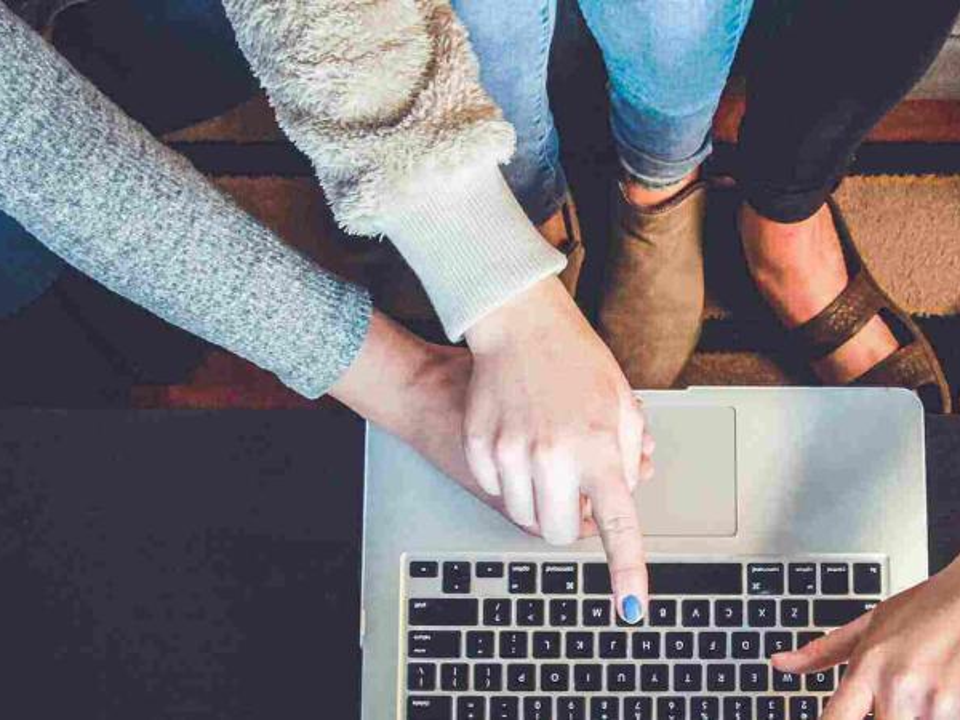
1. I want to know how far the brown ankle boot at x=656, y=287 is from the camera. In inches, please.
40.8 in.
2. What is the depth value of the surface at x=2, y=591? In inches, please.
27.7 in.
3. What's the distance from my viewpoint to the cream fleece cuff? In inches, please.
25.4 in.
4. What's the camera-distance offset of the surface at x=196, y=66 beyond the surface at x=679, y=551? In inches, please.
7.3 in.
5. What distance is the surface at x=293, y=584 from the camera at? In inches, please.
27.7 in.
